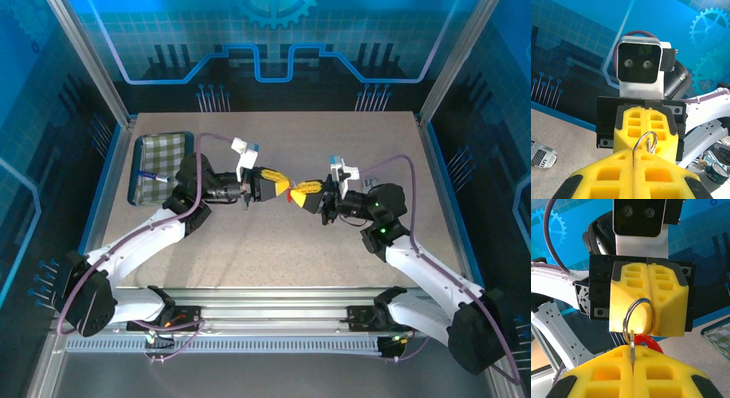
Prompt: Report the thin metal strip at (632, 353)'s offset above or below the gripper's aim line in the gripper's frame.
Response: Up 1.3 cm

